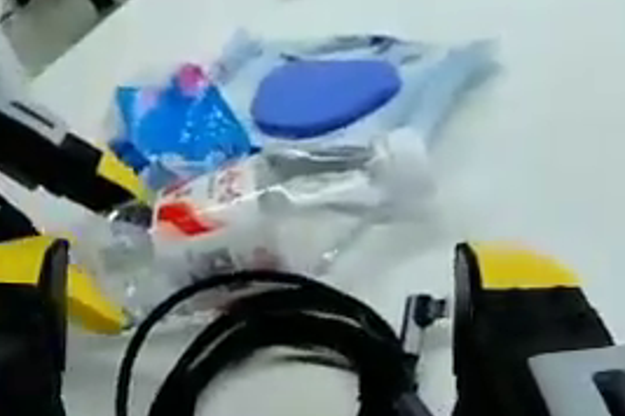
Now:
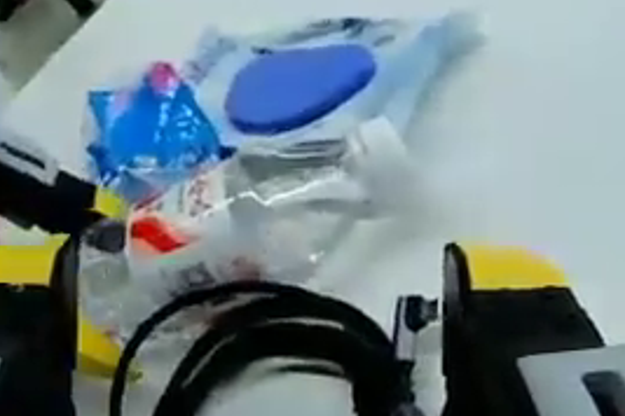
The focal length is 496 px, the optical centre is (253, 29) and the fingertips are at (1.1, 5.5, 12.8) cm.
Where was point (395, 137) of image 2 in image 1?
[420, 147]
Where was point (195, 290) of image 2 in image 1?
[215, 275]
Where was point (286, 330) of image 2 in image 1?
[297, 320]
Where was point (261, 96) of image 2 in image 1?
[286, 102]
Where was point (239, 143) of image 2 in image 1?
[265, 144]
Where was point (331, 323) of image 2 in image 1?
[341, 318]
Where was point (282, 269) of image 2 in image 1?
[298, 263]
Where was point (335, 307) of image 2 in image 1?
[346, 302]
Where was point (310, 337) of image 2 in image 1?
[320, 329]
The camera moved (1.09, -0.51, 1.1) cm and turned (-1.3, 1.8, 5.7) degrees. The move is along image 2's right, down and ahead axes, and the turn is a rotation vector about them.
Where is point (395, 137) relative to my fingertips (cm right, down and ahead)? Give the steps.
Match in image 1: (420, 147)
Lens distortion: small
Corrected for the turn = (420, 147) rotated by (1.3, -1.8, -5.7) degrees = (412, 118)
Shift in y = 118 − 137 = -19 px
Pixels from centre = 118 − 29 = 89 px
Depth = (focal length × move down − pixels from centre × move ahead) / shift = (496 × (-0.51) − 89 × 1.1) / (-19) = (-252.96 − 97.9) / (-19) = -350.86 / (-19) = 18.5 cm
Right of the camera ≈ 5.6 cm
Down from the camera ≈ 4.2 cm
Offset = (right, down, depth) − fingertips = (5.6, 4.2, 18.5) − (1.1, 5.5, 12.8) = (4.5, -1.3, 5.7) cm
Between the fingers? no
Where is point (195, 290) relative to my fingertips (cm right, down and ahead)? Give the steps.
Match in image 1: (215, 275)
Lens distortion: too large to triangulate
Depth ≈ 16.9 cm
Right of the camera ≈ -2.2 cm
Down from the camera ≈ 10.0 cm
Offset = (right, down, depth) − fingertips = (-2.2, 10.0, 16.9) − (1.1, 5.5, 12.8) = (-3.3, 4.5, 4.1) cm
Between the fingers? no
